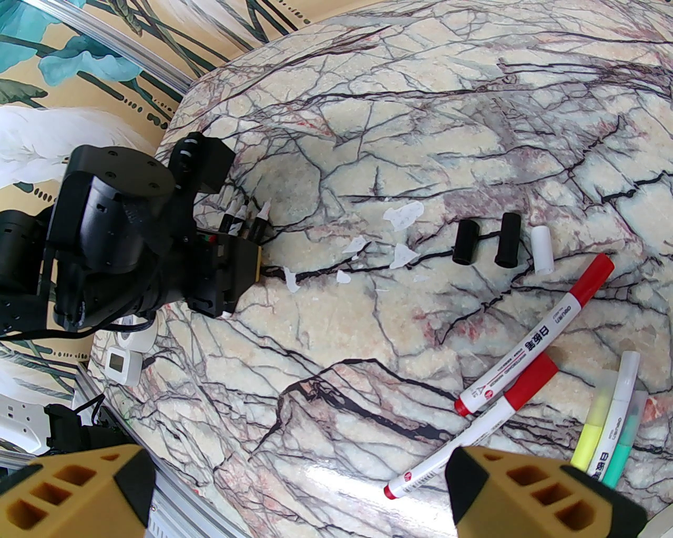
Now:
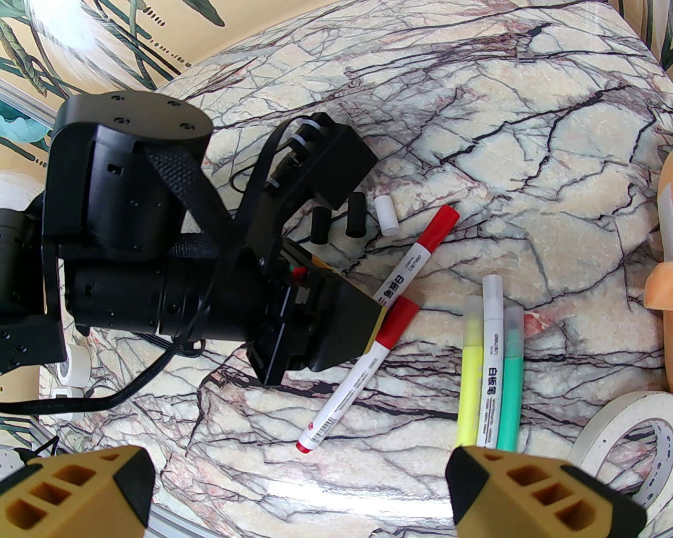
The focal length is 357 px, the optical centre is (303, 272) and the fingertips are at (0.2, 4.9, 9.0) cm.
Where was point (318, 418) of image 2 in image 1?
[418, 468]
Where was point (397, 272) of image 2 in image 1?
[544, 322]
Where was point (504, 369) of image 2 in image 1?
[613, 455]
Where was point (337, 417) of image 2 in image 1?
[439, 471]
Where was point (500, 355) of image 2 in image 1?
[616, 440]
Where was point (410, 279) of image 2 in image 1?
[556, 334]
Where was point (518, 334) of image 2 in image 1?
[636, 421]
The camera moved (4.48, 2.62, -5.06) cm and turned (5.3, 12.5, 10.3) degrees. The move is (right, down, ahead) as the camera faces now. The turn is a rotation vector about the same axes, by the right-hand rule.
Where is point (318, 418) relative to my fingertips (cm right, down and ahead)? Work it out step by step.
Same point in image 1: (418, 468)
Lens distortion: too large to triangulate
Estimated depth: about 24.6 cm
Right of the camera: about 1.1 cm
Down from the camera: about 10.8 cm
From the fingertips = (right, down, depth) - fingertips = (1.1, 10.8, 24.6) - (0.2, 4.9, 9.0) = (0.9, 5.9, 15.6) cm
If I closed now, would that point be between the fingertips? no
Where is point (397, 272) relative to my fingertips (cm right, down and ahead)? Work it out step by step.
Same point in image 1: (544, 322)
Lens distortion: too large to triangulate
Estimated depth: about 25.5 cm
Right of the camera: about 6.9 cm
Down from the camera: about 0.0 cm
From the fingertips = (right, down, depth) - fingertips = (6.9, 0.0, 25.5) - (0.2, 4.9, 9.0) = (6.7, -4.9, 16.5) cm
If I closed now, would that point be between the fingertips? no
